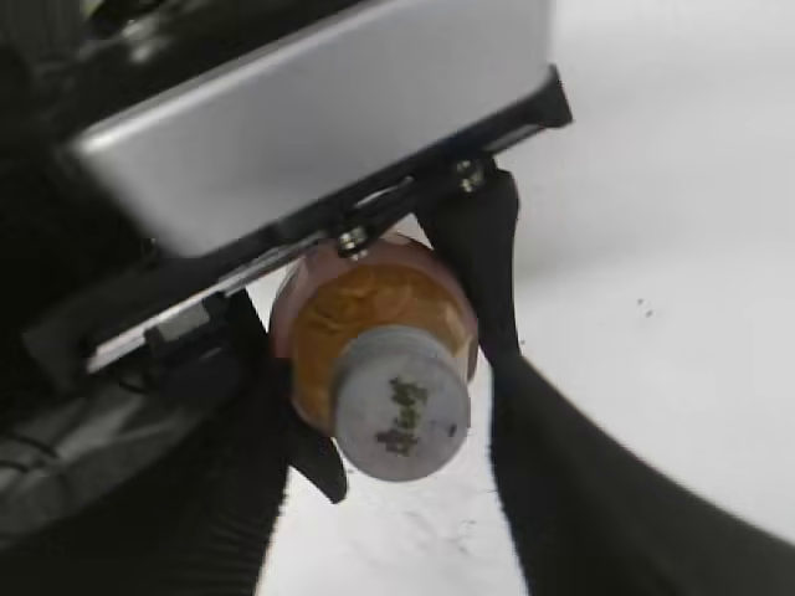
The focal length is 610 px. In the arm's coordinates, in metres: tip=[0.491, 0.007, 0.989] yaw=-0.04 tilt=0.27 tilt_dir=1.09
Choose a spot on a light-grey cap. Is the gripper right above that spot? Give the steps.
Light-grey cap: pixel (400, 414)
Going straight down, the gripper lands at: (394, 401)
Error right in the picture ≈ 0.001 m
Error up in the picture ≈ -0.003 m
Picture right, in the arm's axes = (cos(yaw), sin(yaw)) = (cos(-0.04), sin(-0.04)) = (0.999, -0.040)
Picture up, in the arm's axes = (-sin(yaw), cos(yaw)) = (0.040, 0.999)
Move = error right × picture right + error up × picture up = 0.001 × (0.999, -0.040) + (-0.003) × (0.040, 0.999) = (0.001, -0.003) m
New position = tip + move = (0.491, 0.007) + (0.001, -0.003) = (0.492, 0.004) m
Distance to move = √(0.001² + (-0.003)²) = 0.003 m
Lined up (within 0.02 m)? 0.003 < 0.02, so yes
